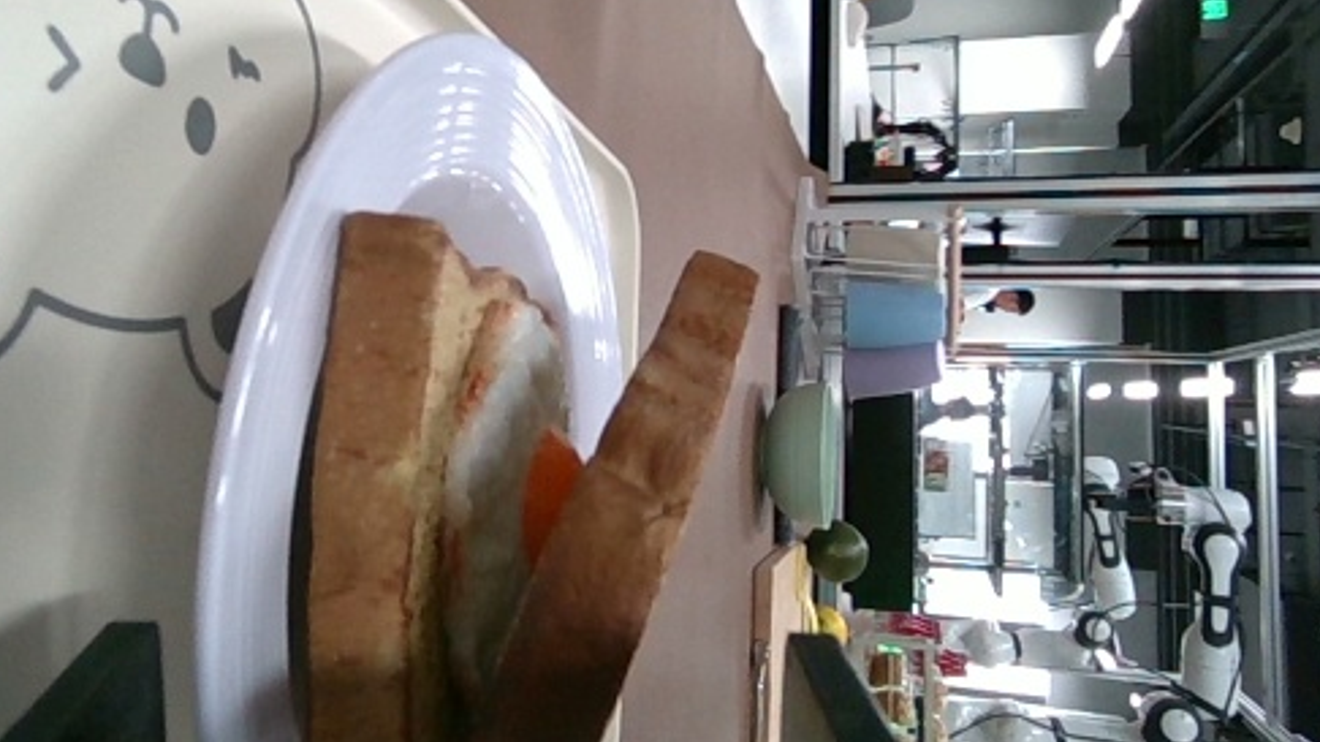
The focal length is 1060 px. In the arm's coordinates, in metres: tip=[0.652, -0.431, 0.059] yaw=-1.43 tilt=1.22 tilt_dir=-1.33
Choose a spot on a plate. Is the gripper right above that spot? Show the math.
Plate: at (454, 137)
Spot straight below the gripper: (382, 674)
Error right in the image ≈ 0.062 m
Error up in the image ≈ 0.096 m
Image right, in the arm's axes = (cos(yaw), sin(yaw)) = (cos(-1.43), sin(-1.43)) = (0.140, -0.990)
Image up, in the arm's axes = (-sin(yaw), cos(yaw)) = (0.990, 0.140)
Move = error right × image right + error up × image up = 0.062 × (0.140, -0.990) + 0.096 × (0.990, 0.140) = (0.104, -0.048) m
New position = tip + move = (0.652, -0.431) + (0.104, -0.048) = (0.756, -0.479) m
Length of the move = √(0.104² + (-0.048)²) = 0.115 m
Lined up (within 0.02 m)? 0.115 ≥ 0.02, so no
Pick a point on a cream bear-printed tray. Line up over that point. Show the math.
Cream bear-printed tray: at (55, 4)
Spot straight below the gripper: (382, 674)
Error right in the image ≈ -0.021 m
Error up in the image ≈ 0.109 m
Image right, in the arm's axes = (cos(yaw), sin(yaw)) = (cos(-1.43), sin(-1.43)) = (0.140, -0.990)
Image up, in the arm's axes = (-sin(yaw), cos(yaw)) = (0.990, 0.140)
Move = error right × image right + error up × image up = -0.021 × (0.140, -0.990) + 0.109 × (0.990, 0.140) = (0.105, 0.036) m
New position = tip + move = (0.652, -0.431) + (0.105, 0.036) = (0.757, -0.395) m
Length of the move = √(0.105² + 0.036²) = 0.111 m
Lined up to begin with (within 0.02 m)? 0.111 ≥ 0.02, so no
